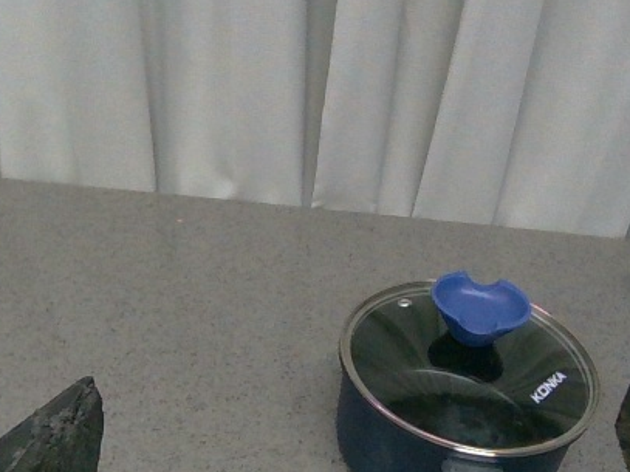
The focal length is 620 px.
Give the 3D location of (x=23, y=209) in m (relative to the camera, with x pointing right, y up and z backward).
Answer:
(-0.340, 0.030, -0.715)

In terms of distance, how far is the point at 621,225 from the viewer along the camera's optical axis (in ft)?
2.53

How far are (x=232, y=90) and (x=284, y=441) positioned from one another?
41.4cm

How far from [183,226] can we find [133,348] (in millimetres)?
218

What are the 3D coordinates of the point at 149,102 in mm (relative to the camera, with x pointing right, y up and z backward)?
(-193, 154, -728)

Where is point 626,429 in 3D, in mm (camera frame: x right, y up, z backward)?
(49, -31, -96)

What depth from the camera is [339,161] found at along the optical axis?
28.78 inches

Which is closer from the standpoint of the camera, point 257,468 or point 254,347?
point 257,468

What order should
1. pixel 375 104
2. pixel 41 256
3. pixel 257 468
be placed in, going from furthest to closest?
pixel 375 104 > pixel 41 256 > pixel 257 468

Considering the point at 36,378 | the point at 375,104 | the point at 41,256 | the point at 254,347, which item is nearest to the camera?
the point at 36,378

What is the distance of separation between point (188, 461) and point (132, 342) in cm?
14.5

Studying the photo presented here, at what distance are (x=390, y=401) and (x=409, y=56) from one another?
432 millimetres

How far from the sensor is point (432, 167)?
0.73 metres

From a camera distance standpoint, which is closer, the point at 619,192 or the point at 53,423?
the point at 53,423

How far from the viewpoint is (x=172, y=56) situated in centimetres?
70.1

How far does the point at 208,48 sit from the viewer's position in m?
0.69

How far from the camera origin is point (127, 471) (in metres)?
0.40

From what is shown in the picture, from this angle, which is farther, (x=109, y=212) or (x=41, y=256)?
(x=109, y=212)

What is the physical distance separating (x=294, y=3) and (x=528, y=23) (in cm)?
23.7

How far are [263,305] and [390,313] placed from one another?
0.18m

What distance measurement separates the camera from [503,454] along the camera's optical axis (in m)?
0.34

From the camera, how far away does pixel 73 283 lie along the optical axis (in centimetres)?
59.3

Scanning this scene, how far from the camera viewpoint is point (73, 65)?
0.70 metres
